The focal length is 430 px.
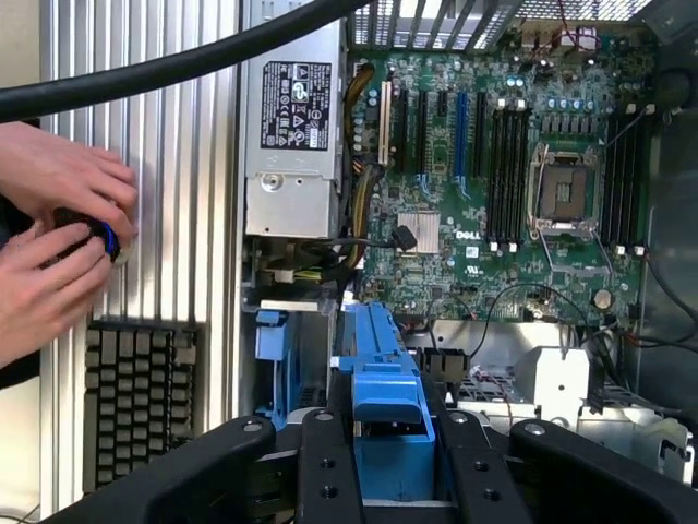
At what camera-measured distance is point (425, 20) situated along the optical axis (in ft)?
1.31

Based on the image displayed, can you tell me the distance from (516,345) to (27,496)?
636 mm

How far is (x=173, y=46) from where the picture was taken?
0.48 meters

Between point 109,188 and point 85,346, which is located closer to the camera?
point 109,188

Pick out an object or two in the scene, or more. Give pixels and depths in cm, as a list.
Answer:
- keyboard (135, 404): 47.8 cm

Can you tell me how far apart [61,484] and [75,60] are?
1.642ft

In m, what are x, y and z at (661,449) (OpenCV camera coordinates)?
(0.270, 0.158, 0.366)

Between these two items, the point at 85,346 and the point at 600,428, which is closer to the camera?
the point at 600,428

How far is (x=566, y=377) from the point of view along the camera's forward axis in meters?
0.39

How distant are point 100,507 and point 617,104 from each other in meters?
0.55

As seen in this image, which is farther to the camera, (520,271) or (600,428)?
(520,271)

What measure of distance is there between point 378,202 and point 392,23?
173mm

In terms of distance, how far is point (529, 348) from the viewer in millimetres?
489

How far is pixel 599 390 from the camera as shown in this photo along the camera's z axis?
40.6 cm

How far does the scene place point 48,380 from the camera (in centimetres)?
50.9

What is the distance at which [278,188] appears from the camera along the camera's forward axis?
323 mm

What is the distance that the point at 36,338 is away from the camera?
391 millimetres

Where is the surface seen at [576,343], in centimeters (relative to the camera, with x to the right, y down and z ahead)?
(26.2, 8.8, 49.1)
